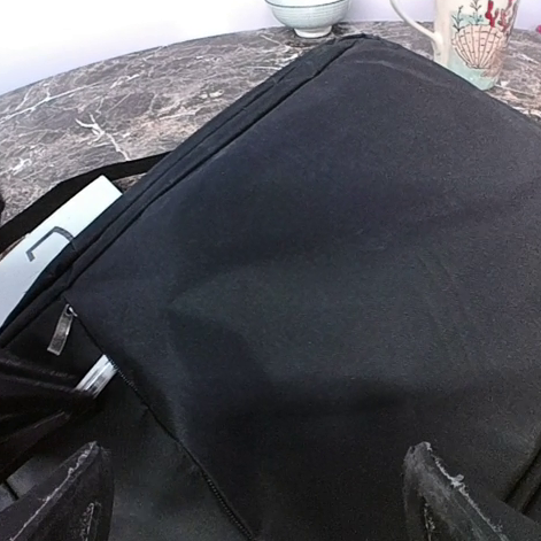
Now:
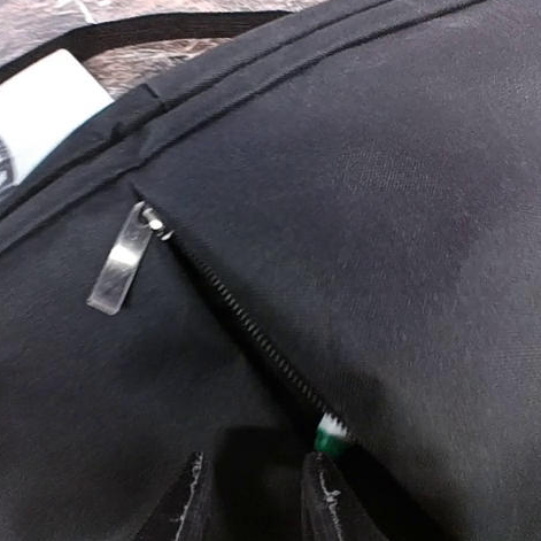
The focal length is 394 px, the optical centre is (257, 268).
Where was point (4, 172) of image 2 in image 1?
hidden
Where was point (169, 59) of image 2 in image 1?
hidden
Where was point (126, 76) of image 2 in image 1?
hidden
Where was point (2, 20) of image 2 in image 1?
[59, 151]
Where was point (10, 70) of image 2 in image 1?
[71, 191]
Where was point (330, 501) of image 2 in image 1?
on the gripper
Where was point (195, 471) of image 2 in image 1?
on the gripper
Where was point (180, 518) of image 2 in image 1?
on the gripper
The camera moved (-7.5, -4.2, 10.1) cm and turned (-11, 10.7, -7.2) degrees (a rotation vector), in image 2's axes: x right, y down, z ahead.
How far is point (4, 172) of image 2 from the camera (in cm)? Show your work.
Same point in image 1: hidden, so can't triangulate
Estimated depth ~ 14.9 cm
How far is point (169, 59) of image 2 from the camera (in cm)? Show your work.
Same point in image 1: hidden, so can't triangulate
Estimated depth ~ 20.4 cm
